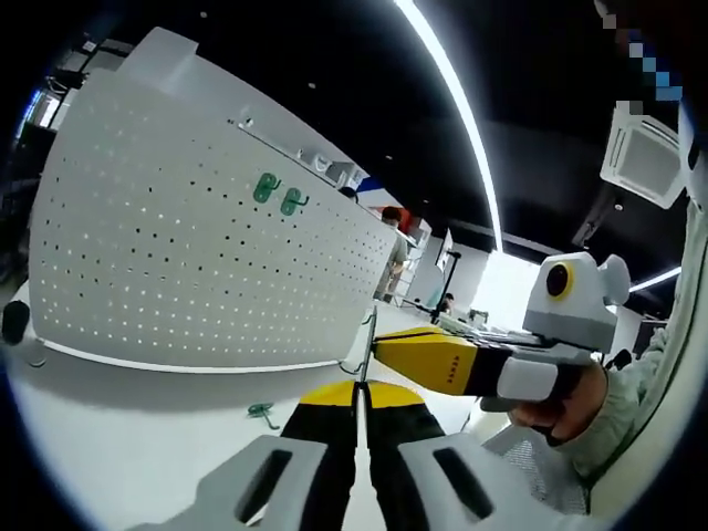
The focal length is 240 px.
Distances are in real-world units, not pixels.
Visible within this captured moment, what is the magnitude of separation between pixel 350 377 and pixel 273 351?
0.213 meters

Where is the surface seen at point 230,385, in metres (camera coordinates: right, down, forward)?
(-0.211, 0.192, 0.313)

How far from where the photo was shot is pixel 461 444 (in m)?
0.048

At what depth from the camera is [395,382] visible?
58.8 centimetres

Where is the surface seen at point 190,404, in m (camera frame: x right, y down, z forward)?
(-0.232, 0.186, 0.222)

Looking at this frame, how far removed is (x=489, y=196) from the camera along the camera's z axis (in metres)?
2.815

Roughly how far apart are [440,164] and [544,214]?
1.979 metres

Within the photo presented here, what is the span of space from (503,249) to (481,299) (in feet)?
4.421

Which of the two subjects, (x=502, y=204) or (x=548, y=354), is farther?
(x=502, y=204)

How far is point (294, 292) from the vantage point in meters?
0.407

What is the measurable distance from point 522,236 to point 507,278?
123.4 cm

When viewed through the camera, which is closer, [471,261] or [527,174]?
[527,174]

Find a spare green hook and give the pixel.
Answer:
(261, 413)

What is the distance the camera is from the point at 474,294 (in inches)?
202.32

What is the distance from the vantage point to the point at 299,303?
16.68 inches

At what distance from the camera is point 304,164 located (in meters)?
2.489

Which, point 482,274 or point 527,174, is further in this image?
point 482,274

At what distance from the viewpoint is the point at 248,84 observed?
1.933m
